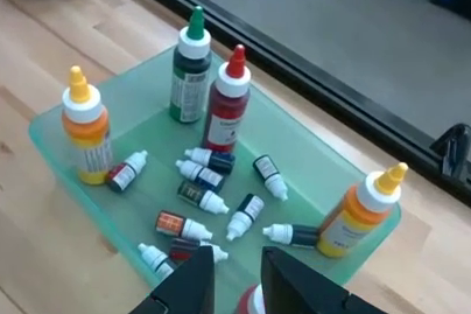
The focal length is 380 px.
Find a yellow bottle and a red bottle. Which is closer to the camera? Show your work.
Yellow bottle: at (370, 199), depth ≈ 27.5 cm
Red bottle: at (230, 88), depth ≈ 30.7 cm
Comparison: 27.5 < 30.7
Closer to the camera: yellow bottle
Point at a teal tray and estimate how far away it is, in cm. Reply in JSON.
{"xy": [145, 130], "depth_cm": 39.3}
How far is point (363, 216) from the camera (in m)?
0.29
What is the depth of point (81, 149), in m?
0.31
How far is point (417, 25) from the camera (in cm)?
210.6
